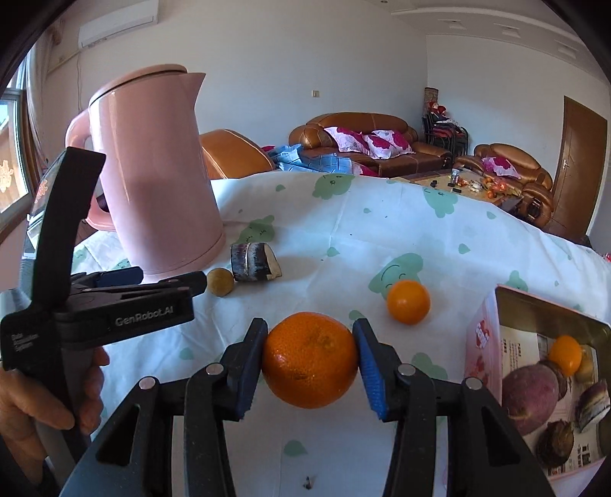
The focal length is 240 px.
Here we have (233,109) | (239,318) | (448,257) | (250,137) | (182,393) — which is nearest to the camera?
(182,393)

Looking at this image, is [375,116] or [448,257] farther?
[375,116]

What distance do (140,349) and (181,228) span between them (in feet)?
0.426

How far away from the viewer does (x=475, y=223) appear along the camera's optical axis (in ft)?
0.709

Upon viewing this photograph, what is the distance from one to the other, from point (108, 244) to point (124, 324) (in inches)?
12.19

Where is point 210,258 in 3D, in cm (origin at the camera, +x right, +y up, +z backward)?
(-11.2, -1.0, -26.2)

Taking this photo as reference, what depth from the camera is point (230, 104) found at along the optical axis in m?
1.962

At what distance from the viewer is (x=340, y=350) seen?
93mm

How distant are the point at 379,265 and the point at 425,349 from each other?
102 millimetres

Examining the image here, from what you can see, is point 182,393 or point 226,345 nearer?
point 182,393

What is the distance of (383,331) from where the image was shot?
0.171m

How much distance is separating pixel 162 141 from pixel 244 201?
0.512 feet

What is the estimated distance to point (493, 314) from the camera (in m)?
0.119

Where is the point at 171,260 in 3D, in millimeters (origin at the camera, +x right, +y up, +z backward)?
(-147, -11, -227)

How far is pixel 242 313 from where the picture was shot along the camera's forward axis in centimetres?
19.3

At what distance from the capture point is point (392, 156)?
2.326 metres

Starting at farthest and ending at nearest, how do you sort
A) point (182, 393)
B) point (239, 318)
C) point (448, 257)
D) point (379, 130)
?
point (379, 130), point (448, 257), point (239, 318), point (182, 393)

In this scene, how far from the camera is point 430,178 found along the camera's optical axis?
155.0 cm

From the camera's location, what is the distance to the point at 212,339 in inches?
6.65

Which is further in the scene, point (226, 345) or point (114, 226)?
point (114, 226)

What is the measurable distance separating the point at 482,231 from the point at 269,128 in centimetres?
253.6

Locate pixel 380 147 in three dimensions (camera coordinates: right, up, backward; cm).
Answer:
(80.0, 109.7, -228.4)

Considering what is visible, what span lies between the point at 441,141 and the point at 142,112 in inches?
159.83
